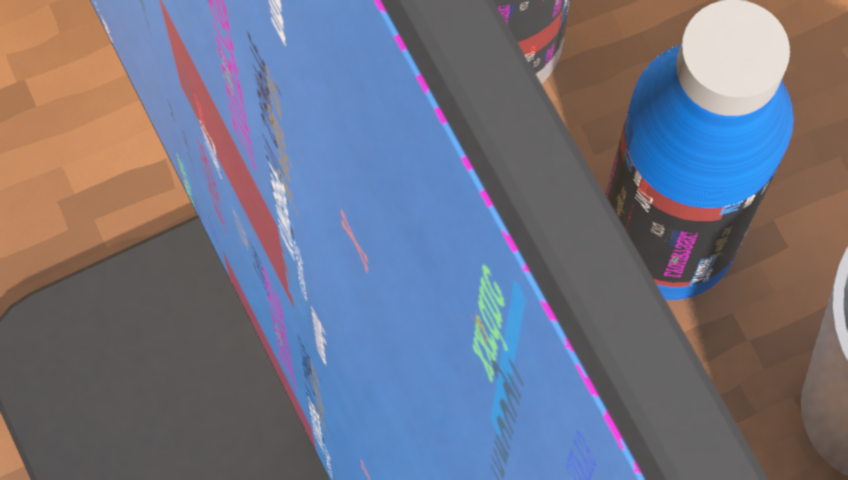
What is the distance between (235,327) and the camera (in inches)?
26.83

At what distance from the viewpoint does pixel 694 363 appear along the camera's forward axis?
0.585 ft

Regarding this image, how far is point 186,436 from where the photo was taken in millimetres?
669

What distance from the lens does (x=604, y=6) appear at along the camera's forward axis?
73.5cm

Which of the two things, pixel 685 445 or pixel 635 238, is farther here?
pixel 635 238

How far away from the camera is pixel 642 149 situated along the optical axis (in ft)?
1.970

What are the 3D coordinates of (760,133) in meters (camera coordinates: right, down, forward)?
(0.098, -0.031, 0.583)

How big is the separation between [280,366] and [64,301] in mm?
172

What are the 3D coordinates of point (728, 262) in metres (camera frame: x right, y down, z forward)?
(0.103, 0.008, 0.681)

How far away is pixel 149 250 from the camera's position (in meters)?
0.691

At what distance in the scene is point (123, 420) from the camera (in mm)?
670

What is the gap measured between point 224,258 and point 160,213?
0.160 m

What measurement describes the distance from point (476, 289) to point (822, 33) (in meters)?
0.540

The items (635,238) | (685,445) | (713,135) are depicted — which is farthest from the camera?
(635,238)

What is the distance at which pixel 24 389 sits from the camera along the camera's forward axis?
0.673 metres

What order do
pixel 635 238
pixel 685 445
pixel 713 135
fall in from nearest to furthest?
pixel 685 445, pixel 713 135, pixel 635 238

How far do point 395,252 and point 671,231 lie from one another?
384mm

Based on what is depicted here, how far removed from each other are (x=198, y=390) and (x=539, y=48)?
0.540 ft

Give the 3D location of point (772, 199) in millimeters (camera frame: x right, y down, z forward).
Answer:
(123, -14, 710)

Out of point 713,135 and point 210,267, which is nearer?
point 713,135

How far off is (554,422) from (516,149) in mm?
37

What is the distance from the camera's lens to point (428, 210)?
223 mm
